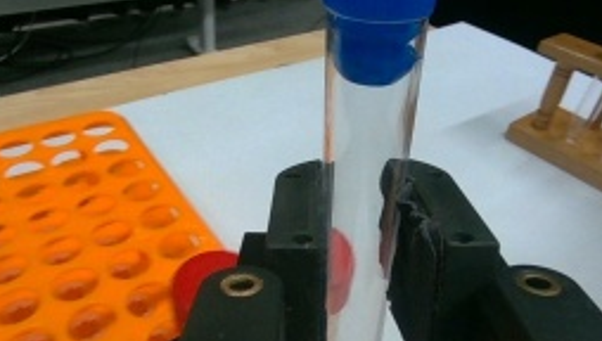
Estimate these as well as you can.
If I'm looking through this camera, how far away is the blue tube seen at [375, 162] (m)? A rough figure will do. Around 0.07 m.
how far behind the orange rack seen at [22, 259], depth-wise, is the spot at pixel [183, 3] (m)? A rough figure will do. Just about 2.06 m.
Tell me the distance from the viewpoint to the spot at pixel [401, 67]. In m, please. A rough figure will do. Roughly 0.06 m.
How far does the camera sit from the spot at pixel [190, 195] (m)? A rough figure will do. 0.33 m or so.
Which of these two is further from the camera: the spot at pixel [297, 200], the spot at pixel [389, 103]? the spot at pixel [297, 200]
